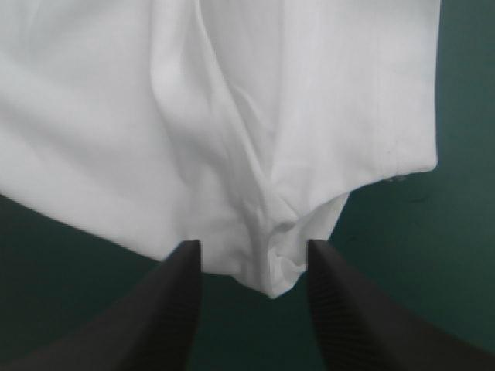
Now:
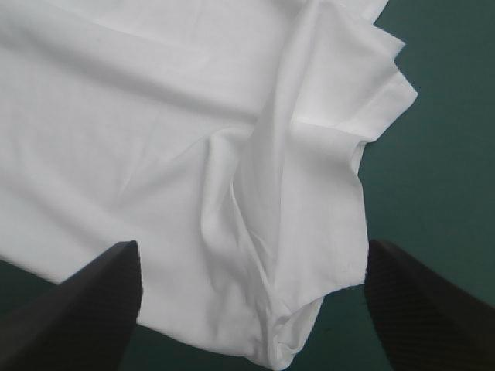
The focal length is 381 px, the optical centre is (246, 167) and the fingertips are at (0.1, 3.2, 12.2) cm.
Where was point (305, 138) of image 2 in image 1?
out of view
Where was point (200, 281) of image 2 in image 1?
[159, 168]
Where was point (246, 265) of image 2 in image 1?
[225, 142]
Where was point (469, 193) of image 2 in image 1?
out of view
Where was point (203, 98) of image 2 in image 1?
out of view
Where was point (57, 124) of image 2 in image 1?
out of view
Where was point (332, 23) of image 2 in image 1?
out of view
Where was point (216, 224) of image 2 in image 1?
[177, 76]
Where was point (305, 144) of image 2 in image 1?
out of view
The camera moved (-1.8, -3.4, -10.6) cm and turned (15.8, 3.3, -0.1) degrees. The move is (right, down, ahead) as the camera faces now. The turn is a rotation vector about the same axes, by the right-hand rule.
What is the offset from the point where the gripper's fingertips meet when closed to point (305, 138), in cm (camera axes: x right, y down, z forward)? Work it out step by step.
Same point in image 1: out of view, so can't triangulate
Depth ≈ 26.7 cm
Right of the camera = (x - centre x) * depth / focal length = (305 - 246) * 26.7 / 381 = 4.1 cm
Down from the camera = (y - centre y) * depth / focal length = (138 - 167) * 26.7 / 381 = -2.0 cm
From the fingertips = (right, down, depth) - fingertips = (4.1, -2.0, 26.7) - (0.1, 3.2, 12.2) = (4.0, -5.2, 14.5) cm
Between the fingers? no
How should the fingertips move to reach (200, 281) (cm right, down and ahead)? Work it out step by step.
Same point in image 1: (159, 168)
Lens distortion: small
With the camera's turn undone = (159, 168) rotated by (-15.8, -3.3, 0.1) degrees = (131, 277)
Shift in x = 131 - 200 = -69 px
Pixels from centre = 131 - 246 = -115 px
Depth = (focal length * move right - pixels from centre * move ahead) / shift = (381 * (-1.8) - (-115) * (-10.6)) / (-69) = (-685.8 - 1219) / (-69) = -1904.8 / (-69) = 27.6 cm
Right of the camera = (x - centre x) * depth / focal length = (200 - 246) * 27.6 / 381 = -3.3 cm
Down from the camera = (y - centre y) * depth / focal length = (281 - 167) * 27.6 / 381 = 8.3 cm
From the fingertips = (right, down, depth) - fingertips = (-3.3, 8.3, 27.6) - (0.1, 3.2, 12.2) = (-3.4, 5.1, 15.4) cm
Between the fingers? no
